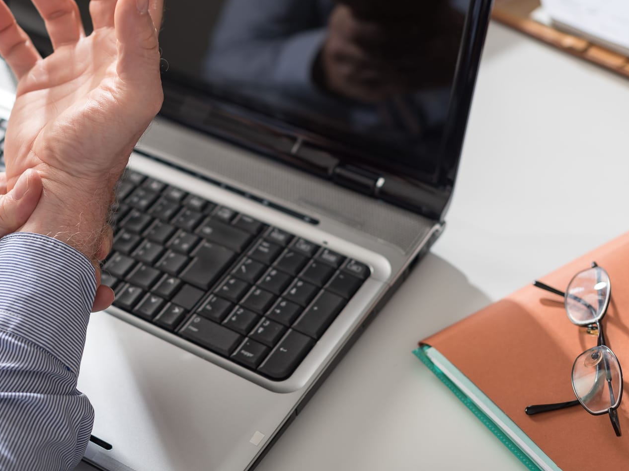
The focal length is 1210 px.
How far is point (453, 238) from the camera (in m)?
0.913
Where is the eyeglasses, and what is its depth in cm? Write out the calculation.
Position in the image: (594, 360)
Endpoints: (585, 270), (615, 434)
Size in pixels = sqrt((615 - 585)^2 + (434 - 270)^2) = 167 px
Actual size ≈ 10.5 cm
Distance from the camera = focal length * actual size / size in pixels = 1210 * 10.5 / 167 = 76.1 cm
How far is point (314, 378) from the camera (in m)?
0.792
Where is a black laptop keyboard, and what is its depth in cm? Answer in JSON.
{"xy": [156, 248], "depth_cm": 86.7}
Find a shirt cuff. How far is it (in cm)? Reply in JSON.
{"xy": [34, 294], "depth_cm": 73.8}
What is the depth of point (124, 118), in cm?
73.9
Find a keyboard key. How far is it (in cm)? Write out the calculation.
Position in the image: (286, 356)
Endpoints: (265, 374), (307, 337)
Size in pixels = sqrt((307 - 265)^2 + (374 - 337)^2) = 56 px
Actual size ≈ 3.8 cm
Distance from the camera = focal length * actual size / size in pixels = 1210 * 3.8 / 56 = 82.1 cm
